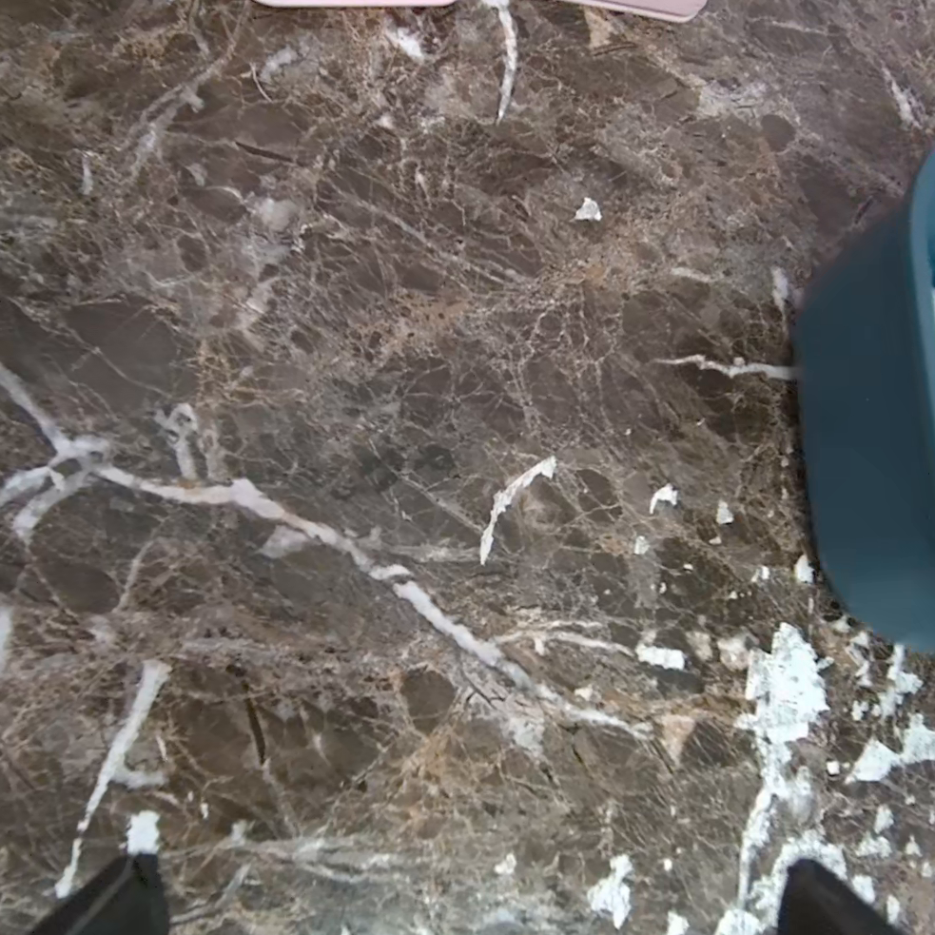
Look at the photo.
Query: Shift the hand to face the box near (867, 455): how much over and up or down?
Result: Needs 13.0 cm to the right and 1.5 cm up to point at the box near (867, 455).
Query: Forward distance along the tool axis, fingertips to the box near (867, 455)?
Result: 13.1 cm in the pointing direction.
